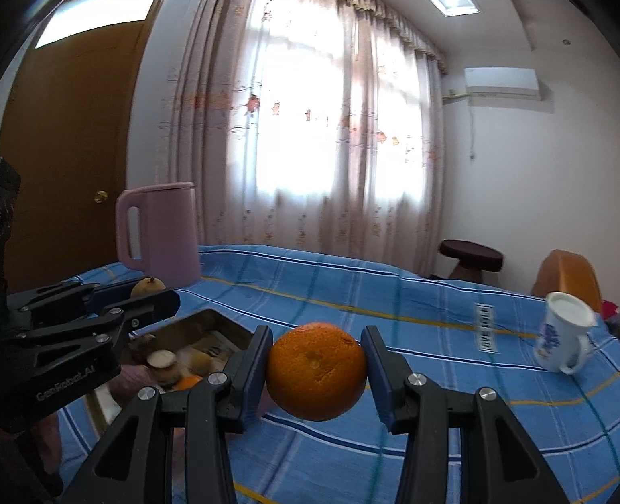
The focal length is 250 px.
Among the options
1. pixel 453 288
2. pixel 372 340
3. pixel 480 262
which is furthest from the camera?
pixel 480 262

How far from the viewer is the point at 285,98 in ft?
3.68

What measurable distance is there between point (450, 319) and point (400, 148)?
177.3 centimetres

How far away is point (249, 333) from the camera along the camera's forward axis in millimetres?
257

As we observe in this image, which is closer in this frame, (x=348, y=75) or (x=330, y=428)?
(x=330, y=428)

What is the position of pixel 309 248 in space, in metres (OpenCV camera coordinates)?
(-0.005, -0.019, 1.432)

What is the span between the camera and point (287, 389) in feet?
0.28

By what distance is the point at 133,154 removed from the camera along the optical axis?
2.731ft

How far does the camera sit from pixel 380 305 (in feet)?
1.26

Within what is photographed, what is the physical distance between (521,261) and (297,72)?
7.668 ft

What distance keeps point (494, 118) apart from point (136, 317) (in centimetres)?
277.8

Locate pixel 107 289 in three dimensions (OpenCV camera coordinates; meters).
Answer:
(-0.134, 0.022, 0.120)

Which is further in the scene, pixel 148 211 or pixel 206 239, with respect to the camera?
pixel 206 239

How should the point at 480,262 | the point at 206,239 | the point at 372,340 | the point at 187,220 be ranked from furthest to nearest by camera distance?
the point at 480,262, the point at 206,239, the point at 187,220, the point at 372,340

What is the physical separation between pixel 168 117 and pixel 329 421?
1.13m

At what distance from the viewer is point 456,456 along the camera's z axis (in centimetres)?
12.8

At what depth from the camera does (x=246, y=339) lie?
263 mm

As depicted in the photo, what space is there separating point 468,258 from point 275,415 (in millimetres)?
1941

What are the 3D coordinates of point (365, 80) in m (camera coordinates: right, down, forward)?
(0.366, -1.177, 1.354)

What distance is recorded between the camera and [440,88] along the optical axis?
1.83 m

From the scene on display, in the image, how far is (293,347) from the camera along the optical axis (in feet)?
0.31

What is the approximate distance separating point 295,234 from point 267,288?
3.028 feet
